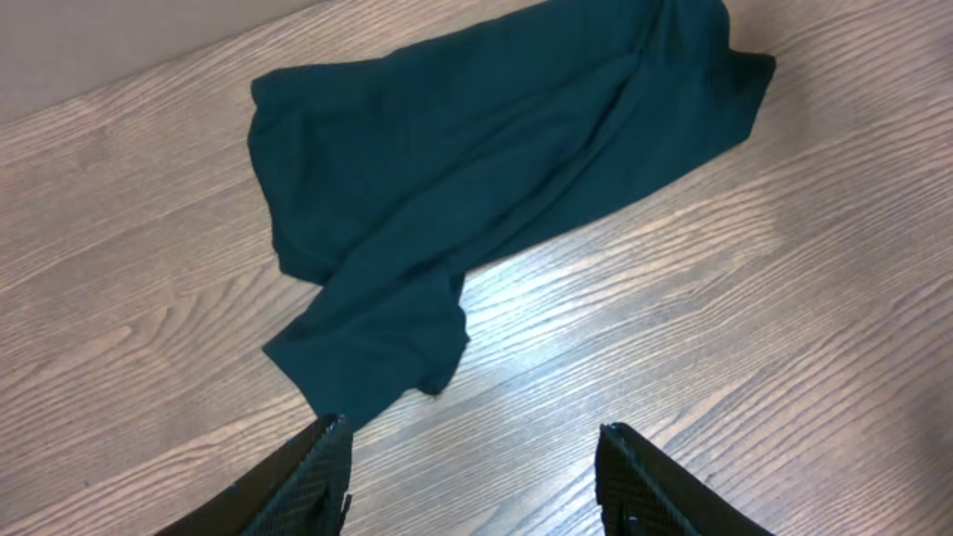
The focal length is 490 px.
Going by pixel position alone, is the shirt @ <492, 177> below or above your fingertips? Above.
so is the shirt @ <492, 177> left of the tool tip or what No.
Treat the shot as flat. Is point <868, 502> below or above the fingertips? Below.
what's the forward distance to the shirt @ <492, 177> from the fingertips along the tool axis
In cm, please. About 39.1 centimetres.
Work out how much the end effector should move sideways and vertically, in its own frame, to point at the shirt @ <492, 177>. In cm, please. 1.3 centimetres right / 5.6 centimetres down.
